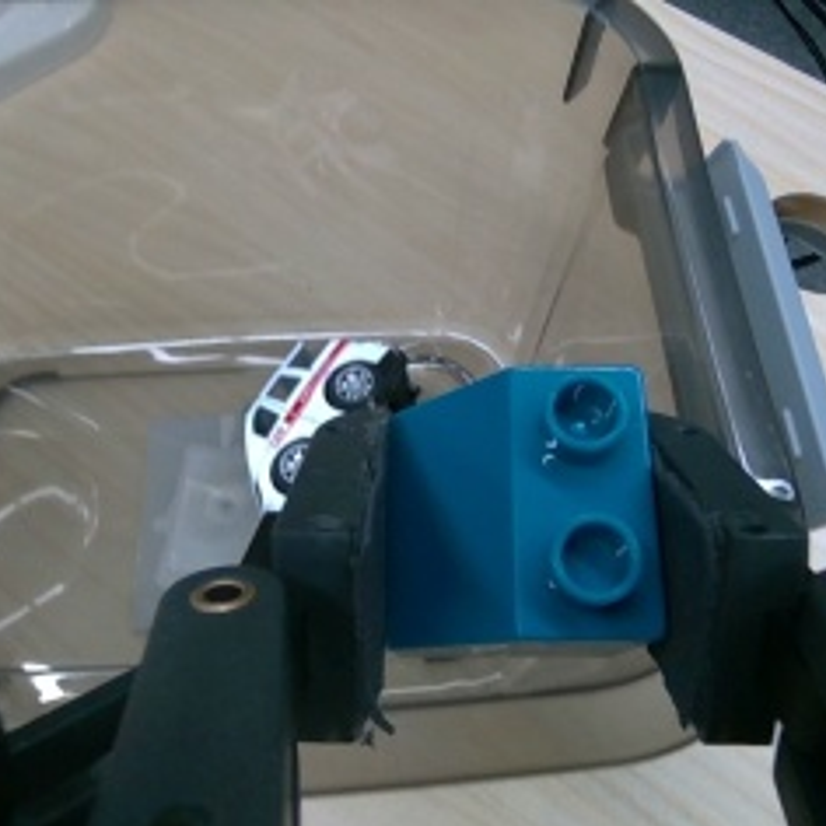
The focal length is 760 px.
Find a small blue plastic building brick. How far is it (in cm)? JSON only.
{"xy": [519, 519], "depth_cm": 8.2}
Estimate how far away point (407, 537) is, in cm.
9.5
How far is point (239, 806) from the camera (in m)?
0.047
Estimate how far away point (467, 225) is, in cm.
29.9
